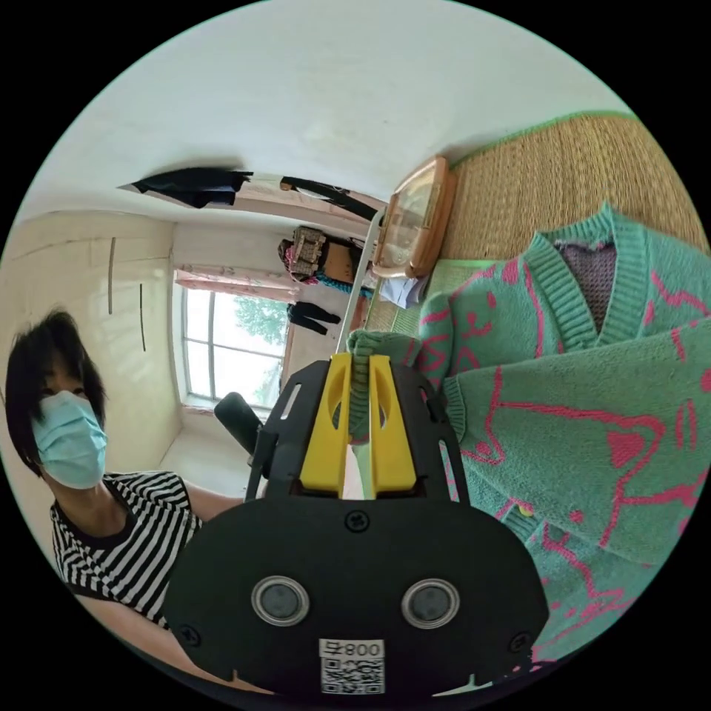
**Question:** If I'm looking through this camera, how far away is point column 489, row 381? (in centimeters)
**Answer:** 24.9cm.

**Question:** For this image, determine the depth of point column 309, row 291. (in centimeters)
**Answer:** 287.6cm.

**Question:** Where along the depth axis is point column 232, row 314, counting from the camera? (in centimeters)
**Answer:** 312.5cm.

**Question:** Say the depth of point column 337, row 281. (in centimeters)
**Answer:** 231.0cm.

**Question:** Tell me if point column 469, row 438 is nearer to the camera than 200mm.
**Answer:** No.

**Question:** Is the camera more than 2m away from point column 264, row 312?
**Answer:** Yes.

